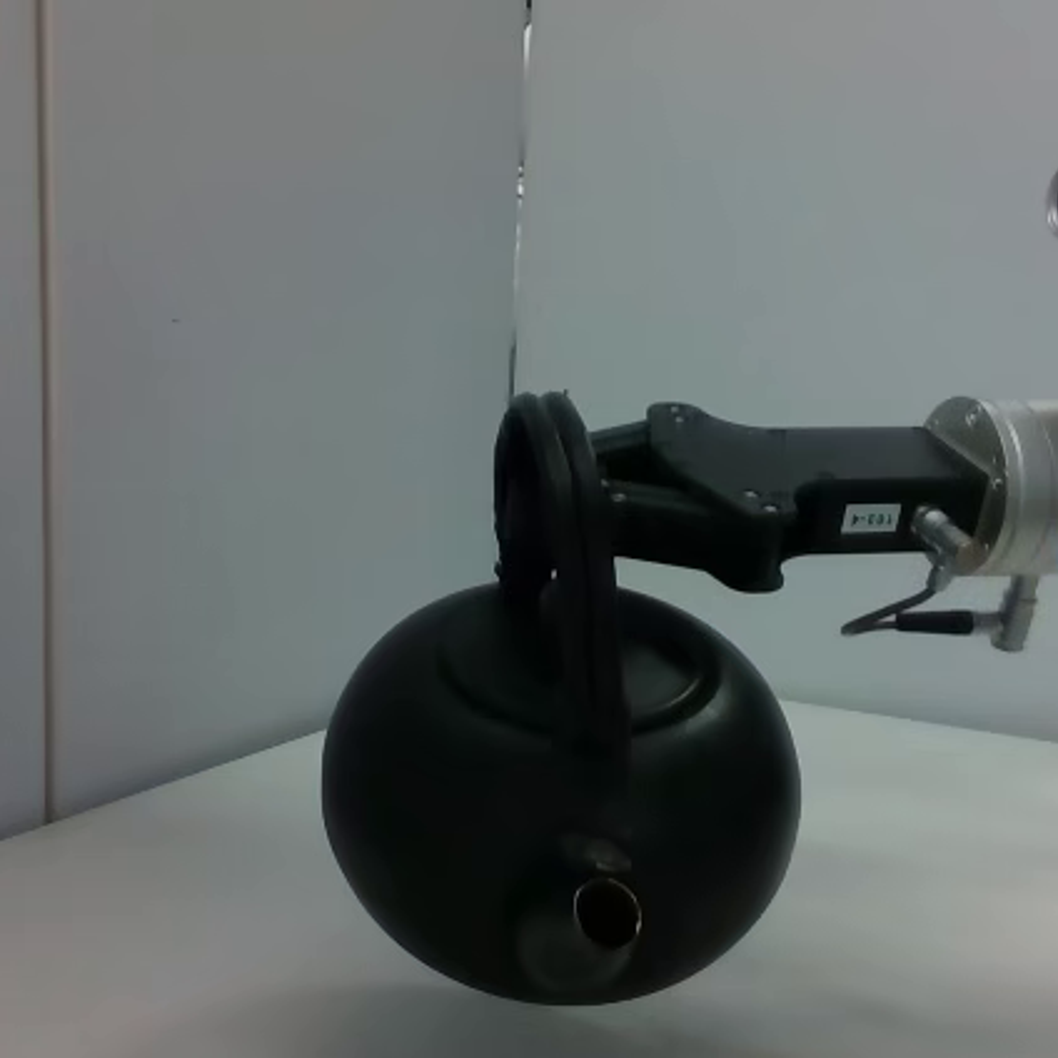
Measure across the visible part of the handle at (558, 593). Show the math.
Physical size ≈ 8.9 cm
Edges: (540, 398), (573, 743)
Size in the image = sqrt((573 - 540)^2 + (743 - 398)^2) = 347 px
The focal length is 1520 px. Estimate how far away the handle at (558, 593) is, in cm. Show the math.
Distance = focal length * physical size / size in the image = 1520 * 8.9 / 347 = 39.0 cm
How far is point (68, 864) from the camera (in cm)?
59.4
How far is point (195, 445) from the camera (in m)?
0.70
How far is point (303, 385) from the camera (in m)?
0.77
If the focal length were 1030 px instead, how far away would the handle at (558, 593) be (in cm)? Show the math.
Distance = focal length * physical size / size in the image = 1030 * 8.9 / 347 = 26.4 cm
